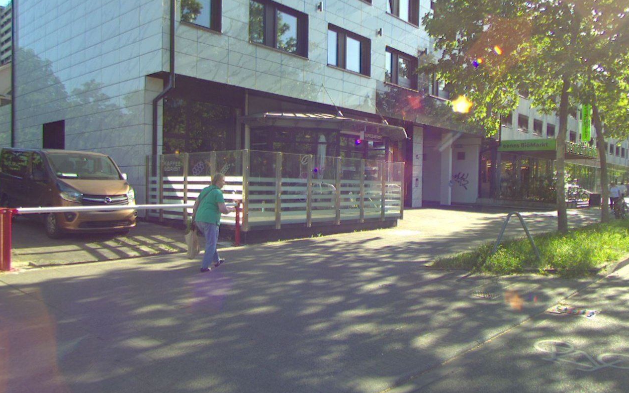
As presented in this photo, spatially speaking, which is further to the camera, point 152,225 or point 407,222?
point 407,222

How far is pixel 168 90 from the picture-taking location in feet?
49.3

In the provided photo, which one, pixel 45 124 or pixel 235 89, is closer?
pixel 235 89

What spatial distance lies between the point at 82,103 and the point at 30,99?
197 inches

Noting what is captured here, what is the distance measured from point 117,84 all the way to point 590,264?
13.2 meters

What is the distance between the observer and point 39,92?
62.4ft

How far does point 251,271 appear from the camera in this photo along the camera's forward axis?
7.85 meters

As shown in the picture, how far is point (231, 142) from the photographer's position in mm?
17180

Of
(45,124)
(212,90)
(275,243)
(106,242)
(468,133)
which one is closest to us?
(106,242)

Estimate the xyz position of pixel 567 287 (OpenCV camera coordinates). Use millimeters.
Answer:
(3818, 1327, 7930)

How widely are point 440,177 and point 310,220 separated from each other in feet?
78.7

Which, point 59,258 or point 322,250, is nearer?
point 59,258

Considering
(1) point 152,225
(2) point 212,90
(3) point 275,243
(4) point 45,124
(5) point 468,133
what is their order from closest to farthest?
(3) point 275,243 < (1) point 152,225 < (2) point 212,90 < (4) point 45,124 < (5) point 468,133

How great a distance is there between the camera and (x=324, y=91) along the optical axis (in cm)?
1896

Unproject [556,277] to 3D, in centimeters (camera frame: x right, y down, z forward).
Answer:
(402, 130, 871)

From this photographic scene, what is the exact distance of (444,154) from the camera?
100ft

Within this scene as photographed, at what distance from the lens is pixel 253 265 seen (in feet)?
27.5

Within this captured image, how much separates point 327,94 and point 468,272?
11705mm

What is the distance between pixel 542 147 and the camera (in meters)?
32.5

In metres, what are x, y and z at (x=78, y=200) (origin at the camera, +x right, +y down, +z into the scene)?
(-5.06, 0.07, 10.17)

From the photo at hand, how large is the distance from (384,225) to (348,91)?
6.56 metres

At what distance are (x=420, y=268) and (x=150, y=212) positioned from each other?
326 inches

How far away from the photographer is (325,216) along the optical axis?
13.5 meters
